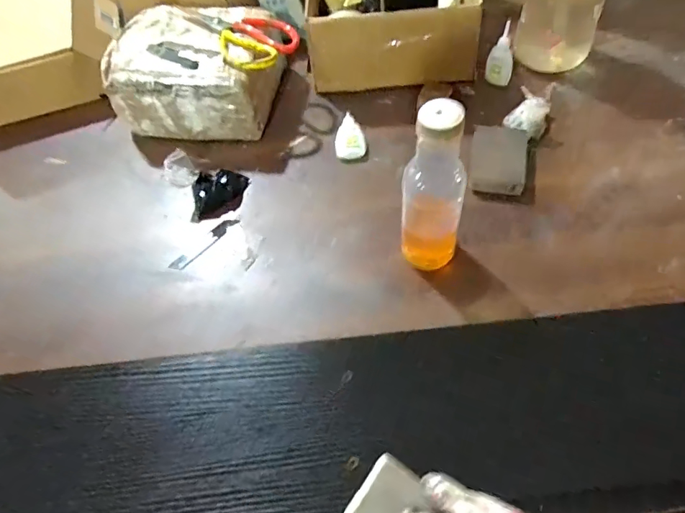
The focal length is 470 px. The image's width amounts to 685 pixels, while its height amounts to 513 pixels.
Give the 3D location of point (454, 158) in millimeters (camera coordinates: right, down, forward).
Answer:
(105, -91, 441)

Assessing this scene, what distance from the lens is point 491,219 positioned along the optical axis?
583 millimetres

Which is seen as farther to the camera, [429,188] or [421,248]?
[421,248]

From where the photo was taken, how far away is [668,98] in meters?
0.67

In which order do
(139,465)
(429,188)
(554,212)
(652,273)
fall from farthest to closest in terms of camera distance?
(554,212)
(652,273)
(429,188)
(139,465)

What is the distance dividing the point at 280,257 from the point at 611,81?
1.835 feet

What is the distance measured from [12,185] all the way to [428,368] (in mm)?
662

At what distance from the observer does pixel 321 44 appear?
68.0 centimetres

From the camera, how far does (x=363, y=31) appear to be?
0.69 meters

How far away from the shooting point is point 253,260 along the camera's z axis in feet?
1.94

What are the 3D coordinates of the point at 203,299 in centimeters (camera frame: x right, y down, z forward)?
(-16.2, 5.1, 55.6)

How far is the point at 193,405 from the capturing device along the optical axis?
1.304 ft

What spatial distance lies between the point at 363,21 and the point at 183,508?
2.083 feet

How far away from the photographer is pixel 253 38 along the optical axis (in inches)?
25.62

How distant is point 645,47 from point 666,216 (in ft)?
1.09

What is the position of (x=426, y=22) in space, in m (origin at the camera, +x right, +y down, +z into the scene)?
(0.121, -0.336, 0.681)

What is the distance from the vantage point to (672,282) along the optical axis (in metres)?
0.52

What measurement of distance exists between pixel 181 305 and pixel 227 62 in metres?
0.33

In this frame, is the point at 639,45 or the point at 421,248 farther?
the point at 639,45

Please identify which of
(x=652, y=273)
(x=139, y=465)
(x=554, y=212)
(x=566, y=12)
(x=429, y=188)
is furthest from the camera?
(x=566, y=12)

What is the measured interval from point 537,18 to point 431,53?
0.15 meters

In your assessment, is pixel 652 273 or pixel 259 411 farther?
pixel 652 273

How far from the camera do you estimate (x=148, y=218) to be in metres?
0.68
